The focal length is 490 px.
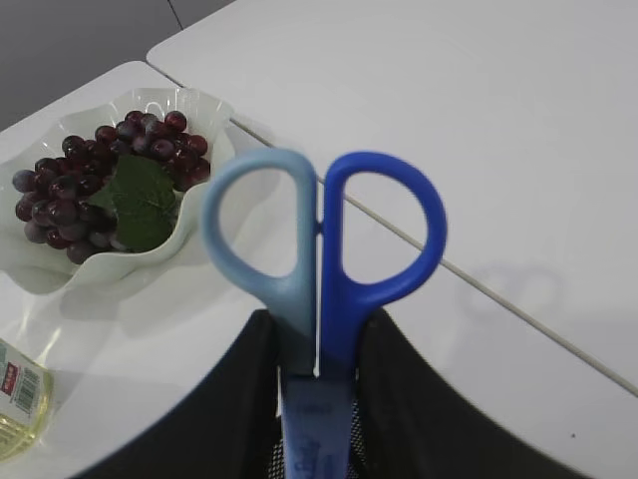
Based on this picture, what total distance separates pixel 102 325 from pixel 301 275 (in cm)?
28.8

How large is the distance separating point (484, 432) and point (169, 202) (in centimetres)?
35.4

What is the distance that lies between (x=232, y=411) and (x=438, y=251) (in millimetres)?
56

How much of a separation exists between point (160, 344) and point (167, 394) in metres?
0.04

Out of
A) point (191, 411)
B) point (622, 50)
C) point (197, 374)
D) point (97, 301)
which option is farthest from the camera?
point (622, 50)

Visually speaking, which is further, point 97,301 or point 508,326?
point 97,301

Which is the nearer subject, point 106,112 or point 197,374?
point 197,374

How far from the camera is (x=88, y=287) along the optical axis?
377 millimetres

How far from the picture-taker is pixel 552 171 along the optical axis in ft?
1.12

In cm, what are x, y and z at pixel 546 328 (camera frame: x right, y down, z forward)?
(12.2, 5.9, 26.7)

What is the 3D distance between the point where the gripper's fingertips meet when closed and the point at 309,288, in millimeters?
14

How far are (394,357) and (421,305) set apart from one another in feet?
0.69

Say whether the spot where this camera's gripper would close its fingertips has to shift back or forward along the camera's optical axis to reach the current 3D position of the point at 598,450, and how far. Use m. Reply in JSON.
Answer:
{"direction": "forward", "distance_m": 0.101}

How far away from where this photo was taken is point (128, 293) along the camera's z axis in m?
0.36

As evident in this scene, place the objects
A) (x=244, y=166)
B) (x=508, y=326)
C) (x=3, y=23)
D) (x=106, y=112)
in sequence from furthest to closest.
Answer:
(x=3, y=23)
(x=106, y=112)
(x=508, y=326)
(x=244, y=166)

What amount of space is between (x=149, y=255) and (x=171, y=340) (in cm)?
5.9

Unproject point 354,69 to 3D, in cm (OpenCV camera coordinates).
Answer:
(3.4, -15.4, 50.1)

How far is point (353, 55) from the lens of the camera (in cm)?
52.0

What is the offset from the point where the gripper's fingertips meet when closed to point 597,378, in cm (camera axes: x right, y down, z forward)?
(13.7, 5.2, 12.2)

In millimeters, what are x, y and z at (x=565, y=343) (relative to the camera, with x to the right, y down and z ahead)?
(128, 65, 259)

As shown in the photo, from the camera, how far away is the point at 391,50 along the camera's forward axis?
509 mm

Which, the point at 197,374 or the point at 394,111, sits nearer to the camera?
the point at 197,374

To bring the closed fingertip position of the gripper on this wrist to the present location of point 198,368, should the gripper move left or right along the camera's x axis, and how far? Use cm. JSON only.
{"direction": "left", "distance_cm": 7.4}

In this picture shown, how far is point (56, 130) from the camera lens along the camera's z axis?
1.474 feet

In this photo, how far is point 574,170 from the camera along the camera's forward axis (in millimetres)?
338

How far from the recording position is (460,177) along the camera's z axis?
361 mm

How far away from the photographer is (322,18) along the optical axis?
1.964ft
